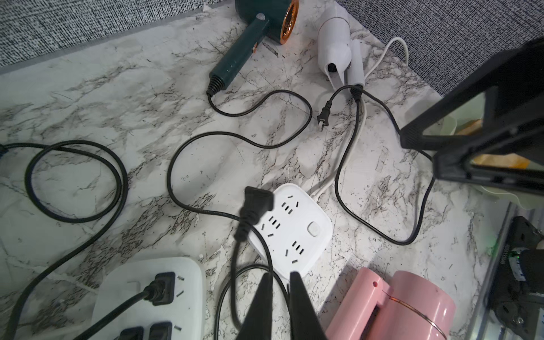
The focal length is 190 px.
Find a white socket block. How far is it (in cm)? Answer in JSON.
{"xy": [295, 228], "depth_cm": 24.4}
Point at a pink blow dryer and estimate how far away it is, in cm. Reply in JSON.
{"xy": [416, 307], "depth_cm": 21.2}
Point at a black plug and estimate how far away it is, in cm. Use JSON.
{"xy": [323, 116], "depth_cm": 33.6}
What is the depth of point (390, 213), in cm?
31.5
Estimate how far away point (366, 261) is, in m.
0.28
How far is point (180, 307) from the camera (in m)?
0.19
